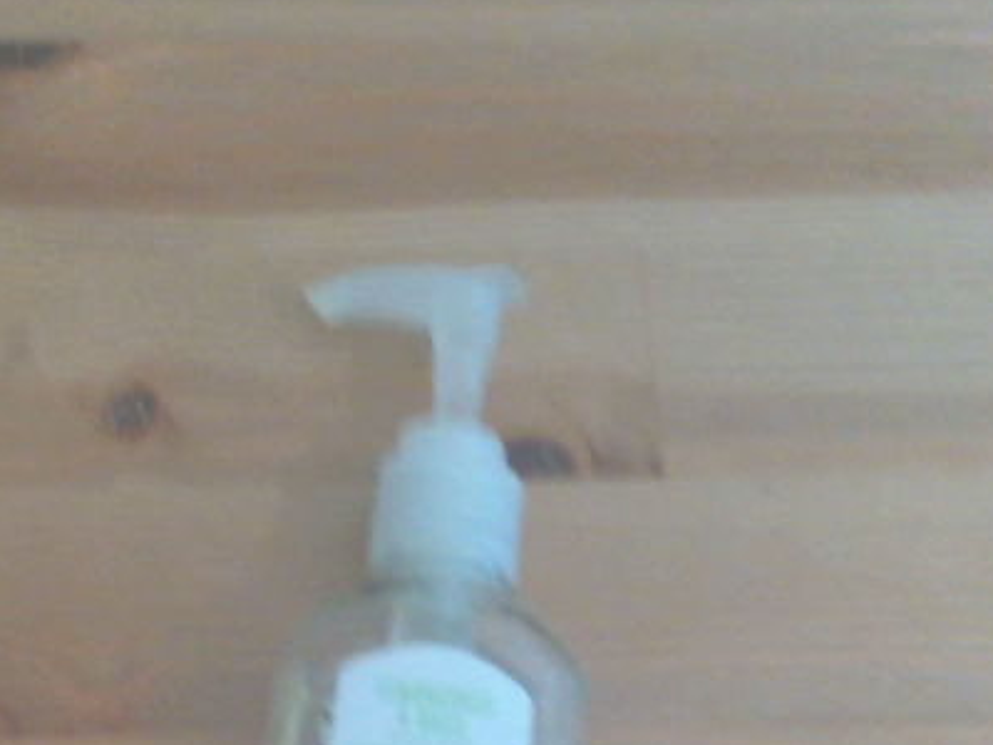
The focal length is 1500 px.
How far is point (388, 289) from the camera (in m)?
0.312
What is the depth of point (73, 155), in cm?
31.7
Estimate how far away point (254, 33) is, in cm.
32.4
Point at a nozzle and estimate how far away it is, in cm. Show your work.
Location: (420, 304)
Edges: (312, 283), (494, 350)
Span in the image = √((494 − 312)² + (350 − 283)²) = 194 px
Physical span ≈ 4.0 cm
Depth = focal length × physical span / span in the image = 1500 × 4.0 / 194 = 30.9 cm
